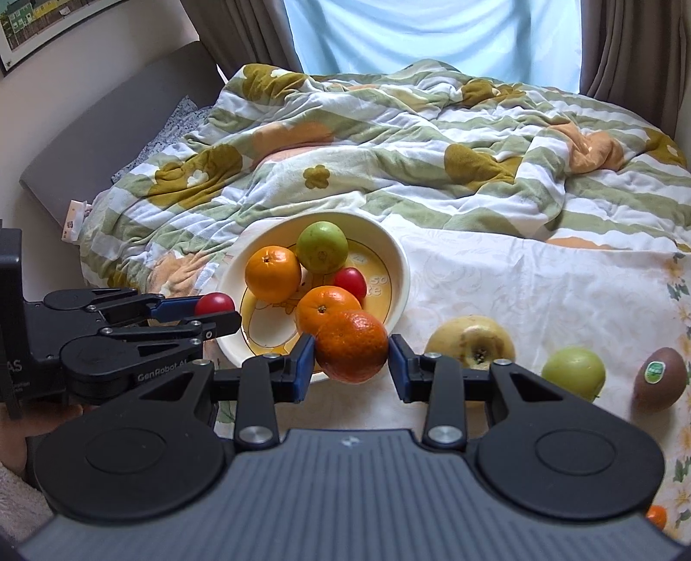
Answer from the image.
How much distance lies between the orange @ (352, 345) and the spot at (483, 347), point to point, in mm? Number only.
117

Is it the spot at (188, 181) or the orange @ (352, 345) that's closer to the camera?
orange @ (352, 345)

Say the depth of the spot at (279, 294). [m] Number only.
0.298

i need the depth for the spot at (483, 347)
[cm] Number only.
19.8

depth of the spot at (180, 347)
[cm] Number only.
15.6

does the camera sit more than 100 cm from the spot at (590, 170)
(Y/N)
N

